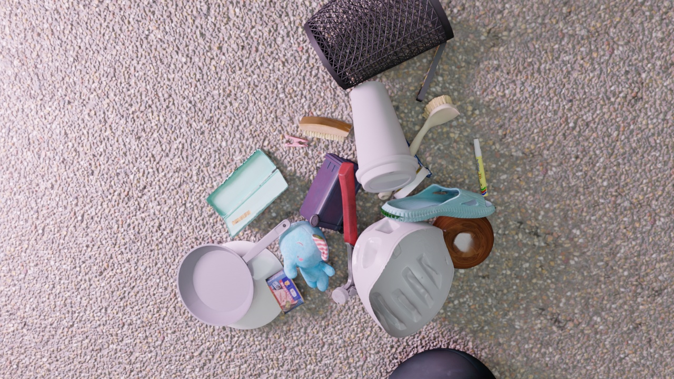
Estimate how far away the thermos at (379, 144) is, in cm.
103.4
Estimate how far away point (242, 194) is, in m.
1.11
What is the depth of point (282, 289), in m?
1.13
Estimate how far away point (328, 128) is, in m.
1.09
